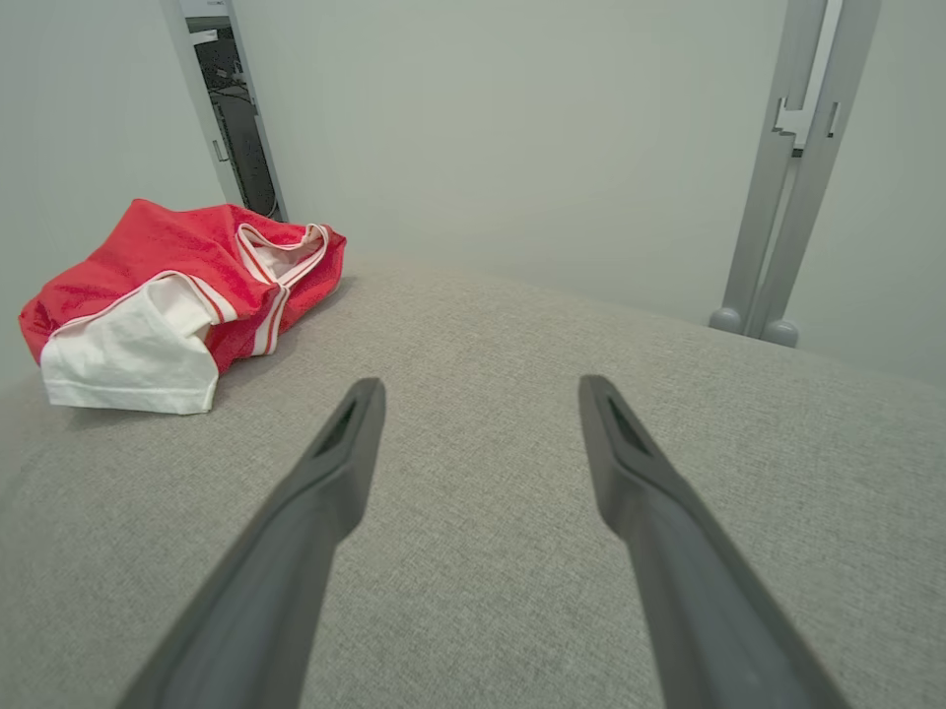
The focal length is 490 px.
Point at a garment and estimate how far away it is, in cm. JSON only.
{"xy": [104, 343], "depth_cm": 32.6}
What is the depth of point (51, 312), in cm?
37.0
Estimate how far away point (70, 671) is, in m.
0.213
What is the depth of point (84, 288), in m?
0.387
